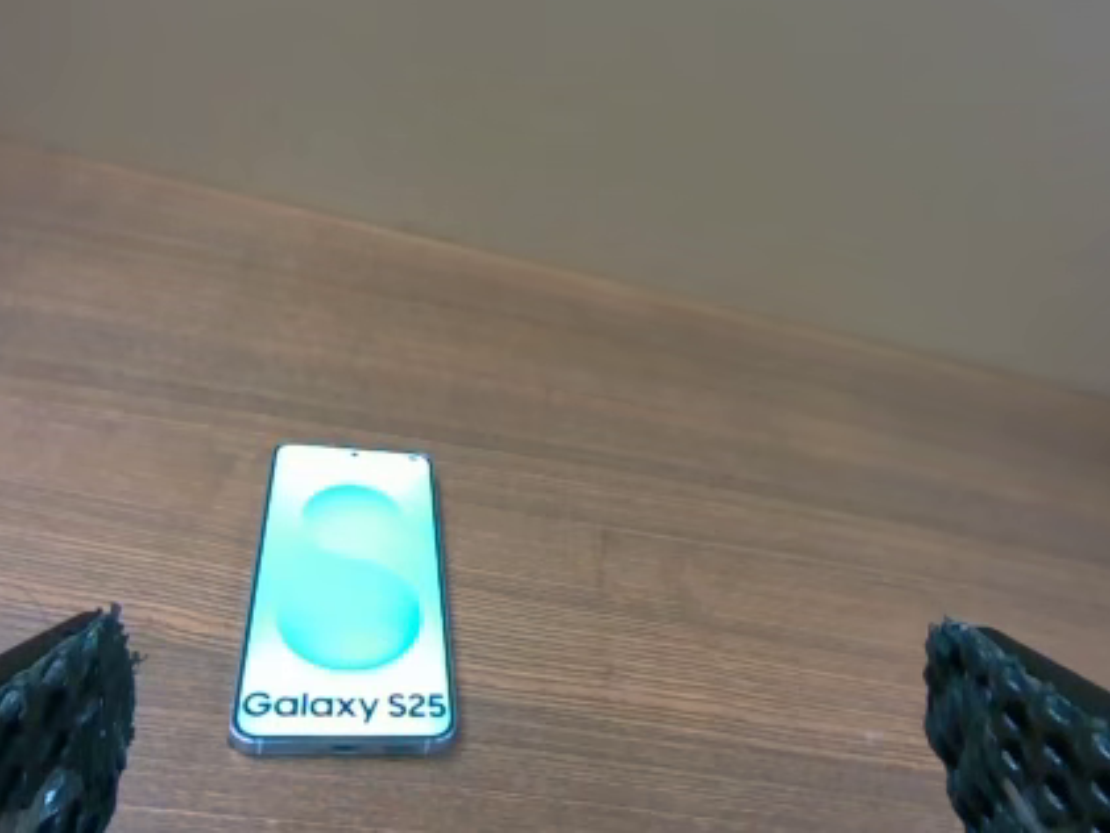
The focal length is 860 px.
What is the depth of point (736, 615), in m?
0.363
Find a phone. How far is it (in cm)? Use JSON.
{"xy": [344, 684], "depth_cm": 27.6}
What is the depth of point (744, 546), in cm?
40.5
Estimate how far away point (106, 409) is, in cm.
37.0
